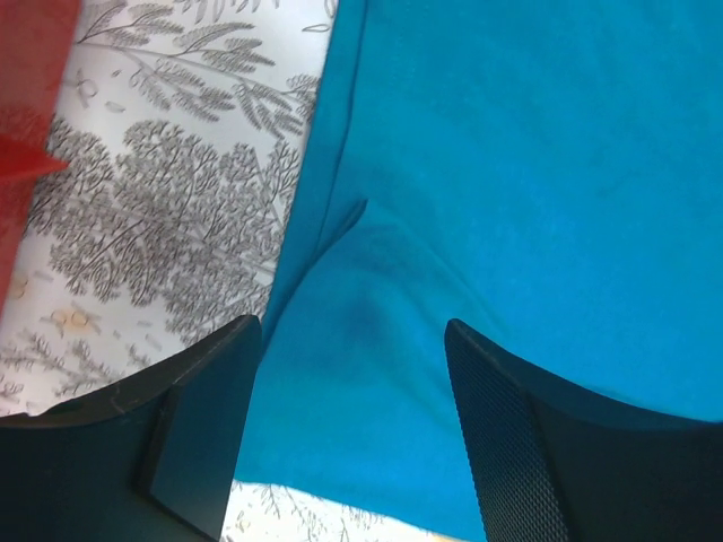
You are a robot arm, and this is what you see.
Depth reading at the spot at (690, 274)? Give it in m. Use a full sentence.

From the look of it, the spot at (690, 274) is 0.194 metres from the camera.

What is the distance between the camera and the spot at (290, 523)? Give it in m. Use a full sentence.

The distance from the camera to the spot at (290, 523) is 0.241 metres.

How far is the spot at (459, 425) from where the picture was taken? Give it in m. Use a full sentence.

The camera is separated from the spot at (459, 425) by 0.217 metres.

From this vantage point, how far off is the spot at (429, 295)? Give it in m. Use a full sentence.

Along the camera's viewing axis, the spot at (429, 295) is 0.193 metres out.

